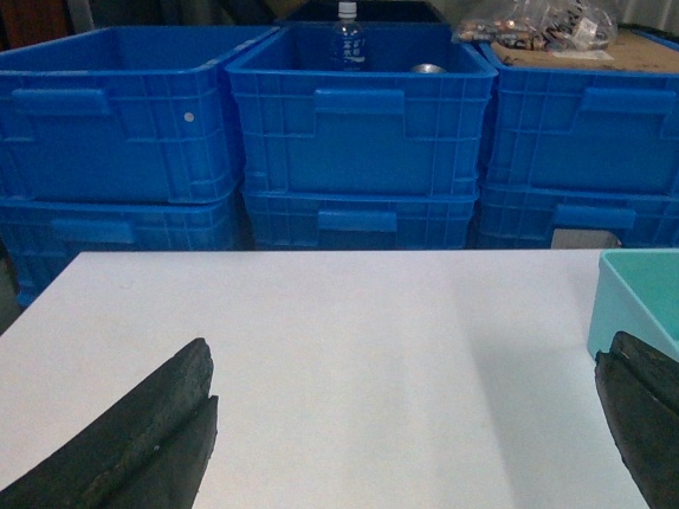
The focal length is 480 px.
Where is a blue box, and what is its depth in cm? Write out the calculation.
Pixel: (380, 130)
Endpoints: (241, 107), (483, 112)
Apparent size = sqrt((483 - 241)**2 + (112 - 107)**2) = 242 px
Physical size ~ 28.8 cm
Depth = focal length * physical size / apparent size = 480 * 28.8 / 242 = 57.1 cm
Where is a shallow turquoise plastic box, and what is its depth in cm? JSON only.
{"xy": [640, 281], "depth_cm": 42.7}
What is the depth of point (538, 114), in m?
0.600
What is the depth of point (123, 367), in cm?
43.4
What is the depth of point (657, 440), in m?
0.082
